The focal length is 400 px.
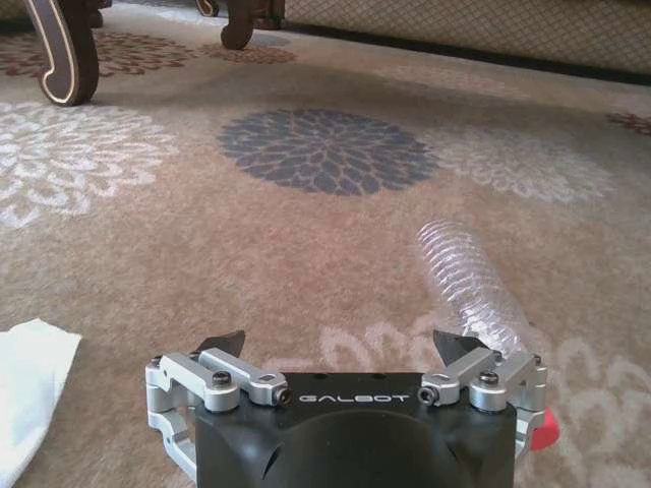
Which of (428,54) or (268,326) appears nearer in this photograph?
(268,326)

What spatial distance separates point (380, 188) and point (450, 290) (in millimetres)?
265

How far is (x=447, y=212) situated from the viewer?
0.52 metres

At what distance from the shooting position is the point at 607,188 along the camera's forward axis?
2.099 feet

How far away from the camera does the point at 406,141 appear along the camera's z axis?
72.5cm

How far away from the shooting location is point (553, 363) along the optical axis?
0.34 meters

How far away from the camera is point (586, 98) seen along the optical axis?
116.2 cm

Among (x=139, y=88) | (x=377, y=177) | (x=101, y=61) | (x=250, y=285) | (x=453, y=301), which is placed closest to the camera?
(x=453, y=301)

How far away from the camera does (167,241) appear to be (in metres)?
0.42

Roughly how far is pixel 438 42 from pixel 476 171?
3.608 ft

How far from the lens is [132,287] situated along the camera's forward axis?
361 millimetres

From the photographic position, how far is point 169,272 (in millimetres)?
381

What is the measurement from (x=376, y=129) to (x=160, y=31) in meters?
1.05

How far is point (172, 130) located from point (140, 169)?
0.482 ft

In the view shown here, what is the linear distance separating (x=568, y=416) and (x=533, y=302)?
5.04 inches

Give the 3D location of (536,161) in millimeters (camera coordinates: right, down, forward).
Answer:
(389, -155, 708)

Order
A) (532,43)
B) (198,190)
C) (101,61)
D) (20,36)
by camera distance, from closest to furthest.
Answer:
(198,190)
(101,61)
(20,36)
(532,43)

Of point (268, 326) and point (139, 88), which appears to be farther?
point (139, 88)

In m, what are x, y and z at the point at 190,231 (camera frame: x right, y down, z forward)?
(-0.143, -0.018, 0.438)

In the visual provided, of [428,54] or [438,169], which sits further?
[428,54]

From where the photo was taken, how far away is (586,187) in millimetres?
632

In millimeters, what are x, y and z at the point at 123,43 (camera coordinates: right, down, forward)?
(-578, -601, 1157)

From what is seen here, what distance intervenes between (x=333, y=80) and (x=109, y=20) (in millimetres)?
985
